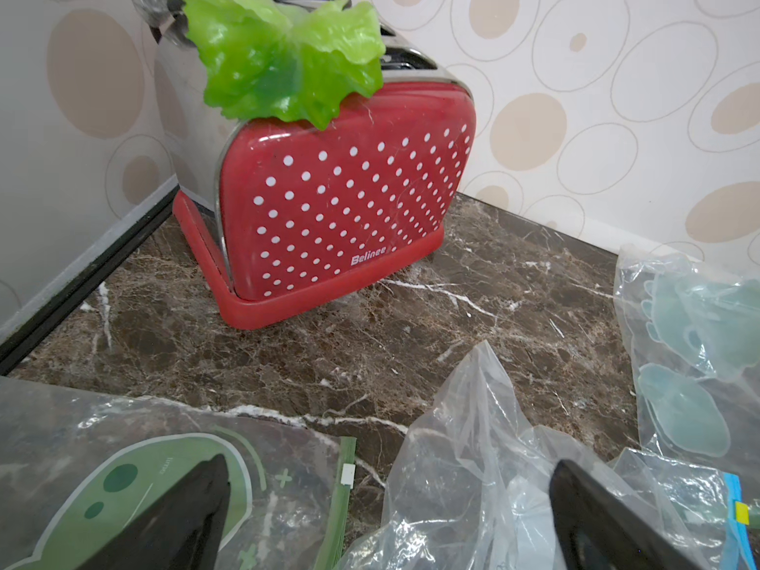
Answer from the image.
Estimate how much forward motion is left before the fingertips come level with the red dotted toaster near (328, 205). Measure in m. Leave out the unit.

0.190

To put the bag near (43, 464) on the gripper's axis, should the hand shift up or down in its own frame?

down

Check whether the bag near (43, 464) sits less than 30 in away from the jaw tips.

yes

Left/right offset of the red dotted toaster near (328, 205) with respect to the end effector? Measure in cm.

4.3 left

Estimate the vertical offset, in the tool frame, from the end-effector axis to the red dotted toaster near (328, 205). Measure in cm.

3.1 up

